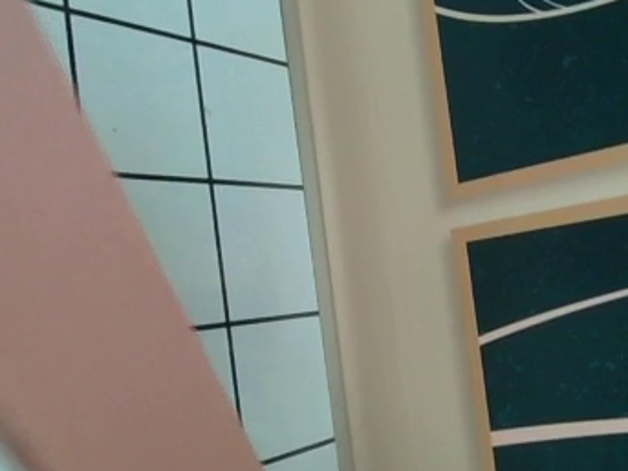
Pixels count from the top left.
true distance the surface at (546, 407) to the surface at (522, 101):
210 millimetres
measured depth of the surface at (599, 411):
473 millimetres
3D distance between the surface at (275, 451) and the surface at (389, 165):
236 millimetres
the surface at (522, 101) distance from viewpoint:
511 millimetres
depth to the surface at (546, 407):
495 millimetres
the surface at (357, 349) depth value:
585 millimetres
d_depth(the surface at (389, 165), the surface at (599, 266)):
101 millimetres
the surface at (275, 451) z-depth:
508 millimetres
